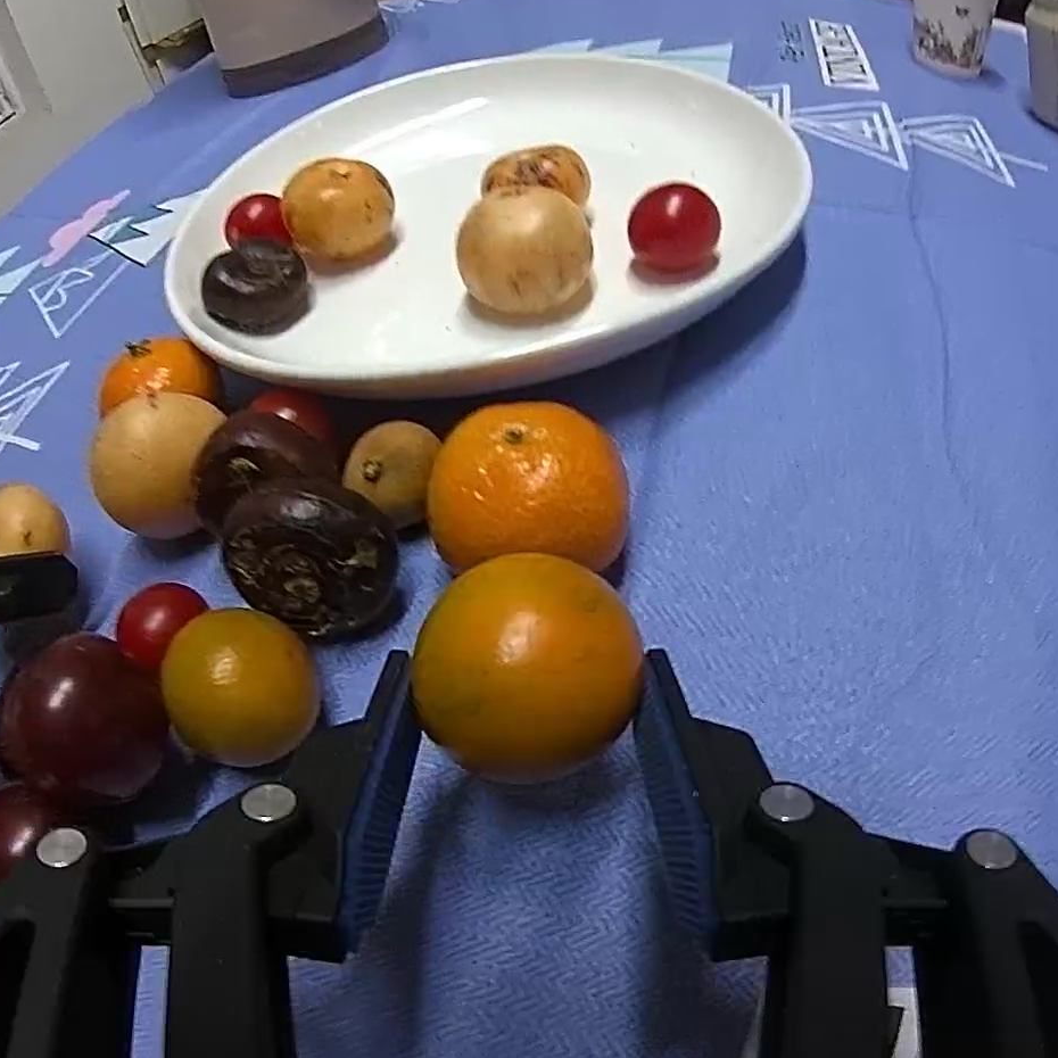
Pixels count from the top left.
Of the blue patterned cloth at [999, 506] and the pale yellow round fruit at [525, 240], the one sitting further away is the pale yellow round fruit.
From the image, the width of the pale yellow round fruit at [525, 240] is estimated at 4.3 cm.
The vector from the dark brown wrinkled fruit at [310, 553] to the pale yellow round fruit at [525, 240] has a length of 11.4 cm.
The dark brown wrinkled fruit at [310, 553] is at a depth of 15.1 cm.
